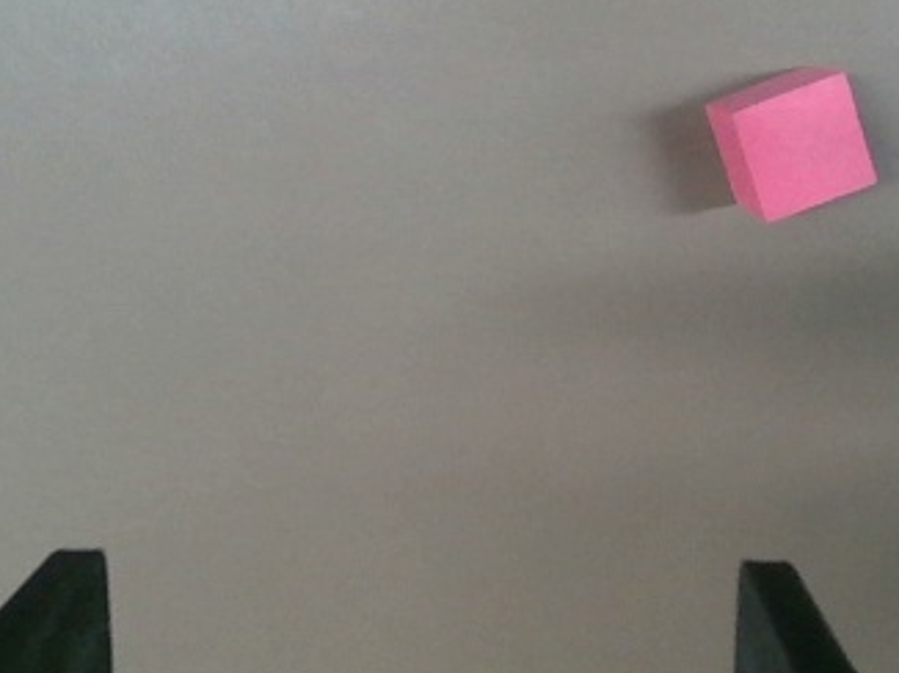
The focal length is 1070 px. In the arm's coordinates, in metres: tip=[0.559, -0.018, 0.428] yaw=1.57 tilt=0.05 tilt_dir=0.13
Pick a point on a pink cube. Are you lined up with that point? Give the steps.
Pink cube: at (792, 142)
Where the gripper would land: (468, 221)
Offset right in the image: about 0.162 m
Offset up in the image: about 0.045 m
Image right, in the arm's axes = (cos(yaw), sin(yaw)) = (cos(1.57), sin(1.57)) = (0.001, 1.000)
Image up, in the arm's axes = (-sin(yaw), cos(yaw)) = (-1.000, 0.001)
Move = offset right * image right + offset up * image up = 0.162 * (0.001, 1.000) + 0.045 * (-1.000, 0.001) = (-0.045, 0.162) m
New position = tip + move = (0.559, -0.018) + (-0.045, 0.162) = (0.514, 0.144) m
Length of the move = sqrt((-0.045)^2 + 0.162^2) = 0.168 m
Lined up (within 0.02 m)? 0.168 >= 0.02, so no
